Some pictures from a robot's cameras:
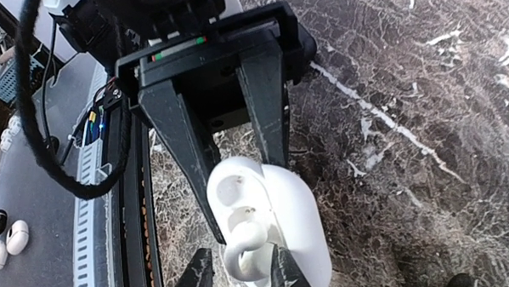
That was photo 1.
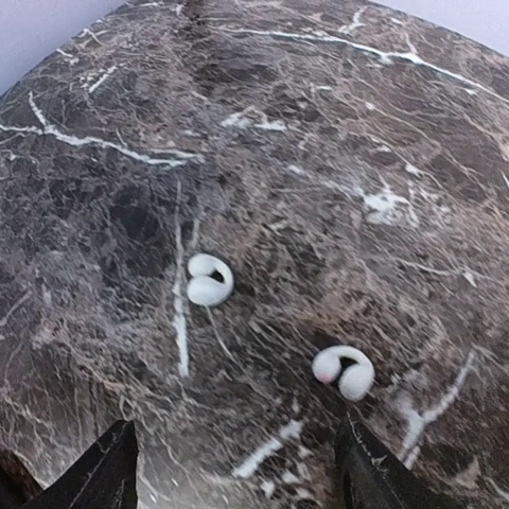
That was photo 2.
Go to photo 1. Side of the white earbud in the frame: left.
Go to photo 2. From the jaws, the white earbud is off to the right as seen in the photo.
